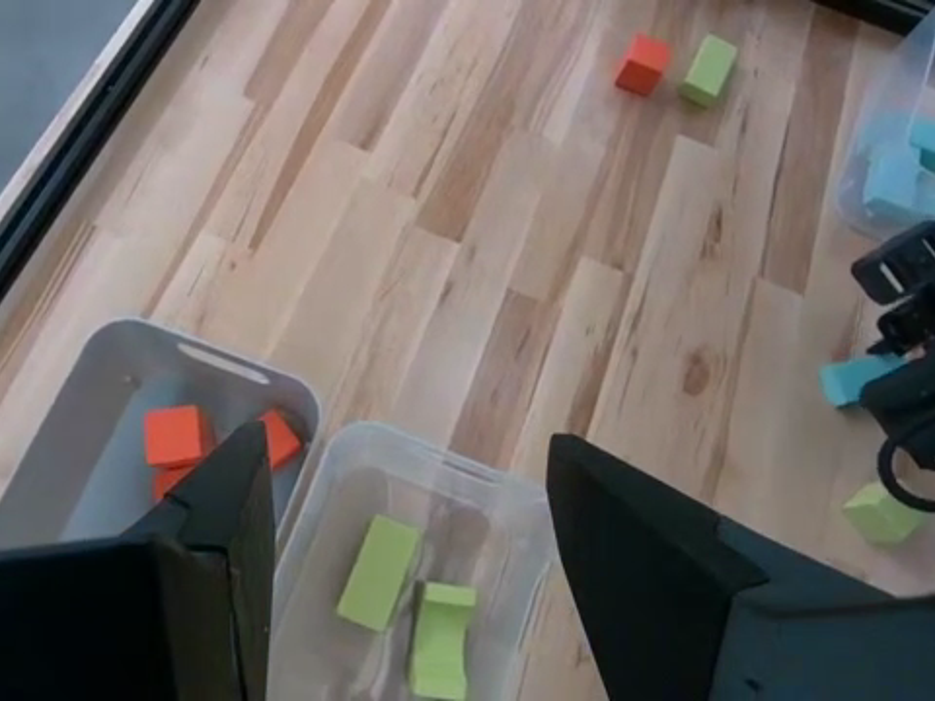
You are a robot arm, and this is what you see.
Suppose an object were set at the exact midpoint of the red block @ (645, 61) and the green block @ (390, 542). Would it show up right of the red block @ (645, 61) in the image?
no
After a 90-degree counterclockwise rotation of the image, is the green block @ (390, 542) positioned above or below the red block @ (645, 61)?
below
If pixel rows were numbered from the bottom of the photo upward, which of the green block @ (390, 542) or the red block @ (645, 61) would sit on a lower-numbered row?
the green block
